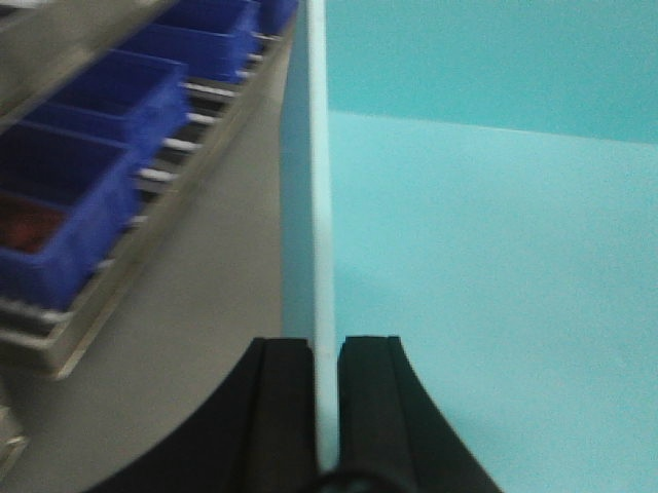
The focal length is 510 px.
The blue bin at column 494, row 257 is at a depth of 8.9 in.
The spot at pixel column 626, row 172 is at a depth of 10.1 in.
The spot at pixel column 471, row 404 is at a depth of 6.8 in.
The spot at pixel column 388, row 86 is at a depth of 10.0 in.
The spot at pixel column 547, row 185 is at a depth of 9.6 in.
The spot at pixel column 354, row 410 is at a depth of 3.5 in.
